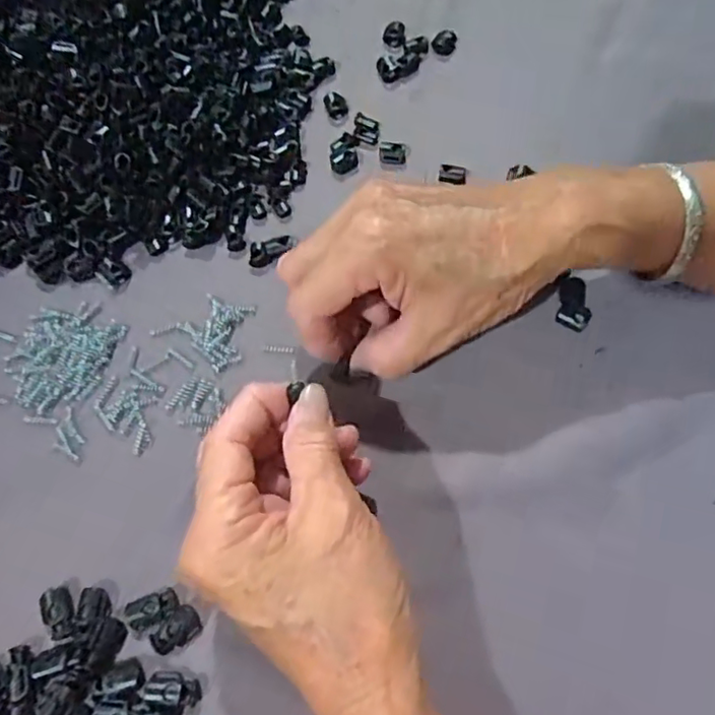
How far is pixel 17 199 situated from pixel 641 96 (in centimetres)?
42.5

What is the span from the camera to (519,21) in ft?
1.42

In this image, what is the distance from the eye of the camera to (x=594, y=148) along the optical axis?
513 millimetres

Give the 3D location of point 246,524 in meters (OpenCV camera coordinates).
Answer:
(-0.039, 0.059, 0.220)

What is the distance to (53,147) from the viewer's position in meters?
0.34

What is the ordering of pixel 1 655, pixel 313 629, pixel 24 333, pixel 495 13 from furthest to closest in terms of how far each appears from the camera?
pixel 495 13 → pixel 24 333 → pixel 1 655 → pixel 313 629

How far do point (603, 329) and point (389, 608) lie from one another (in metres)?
0.18

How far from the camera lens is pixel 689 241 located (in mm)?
263

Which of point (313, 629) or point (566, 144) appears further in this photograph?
point (566, 144)

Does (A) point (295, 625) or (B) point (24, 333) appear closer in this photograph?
(A) point (295, 625)

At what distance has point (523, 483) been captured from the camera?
28.3cm

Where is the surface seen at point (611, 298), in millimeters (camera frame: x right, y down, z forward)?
(128, -30, 316)

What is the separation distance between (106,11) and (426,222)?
257 millimetres

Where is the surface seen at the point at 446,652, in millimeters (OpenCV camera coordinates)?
(36, 121, 256)

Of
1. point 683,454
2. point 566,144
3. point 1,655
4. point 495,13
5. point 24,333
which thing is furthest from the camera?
point 566,144

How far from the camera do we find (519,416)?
305 millimetres

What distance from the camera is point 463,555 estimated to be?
27.3cm

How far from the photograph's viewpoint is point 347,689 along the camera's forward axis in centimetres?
20.0

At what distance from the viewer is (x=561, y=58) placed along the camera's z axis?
45.2cm

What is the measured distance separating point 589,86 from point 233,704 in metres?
0.46

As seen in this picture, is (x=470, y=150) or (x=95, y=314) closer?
(x=95, y=314)

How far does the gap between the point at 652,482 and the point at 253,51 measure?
13.25 inches
